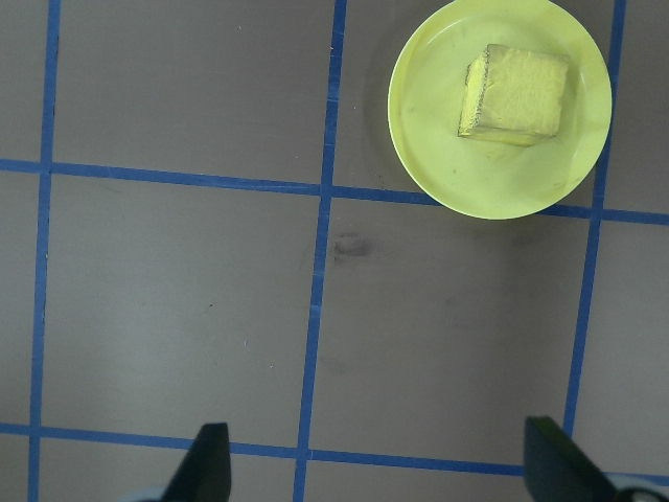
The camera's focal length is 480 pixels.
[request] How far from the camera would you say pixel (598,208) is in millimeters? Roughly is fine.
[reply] 422 mm.
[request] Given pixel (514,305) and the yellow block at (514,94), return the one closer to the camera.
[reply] The yellow block at (514,94).
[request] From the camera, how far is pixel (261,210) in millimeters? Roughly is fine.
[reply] 421 mm.
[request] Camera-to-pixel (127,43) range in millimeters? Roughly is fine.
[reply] 409 mm.
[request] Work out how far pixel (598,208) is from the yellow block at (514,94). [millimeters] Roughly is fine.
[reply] 143 mm.
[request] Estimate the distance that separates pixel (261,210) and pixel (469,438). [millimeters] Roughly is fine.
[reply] 278 mm.
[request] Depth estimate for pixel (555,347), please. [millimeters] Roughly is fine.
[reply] 432 mm.
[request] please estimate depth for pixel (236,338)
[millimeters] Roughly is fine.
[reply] 430 mm.
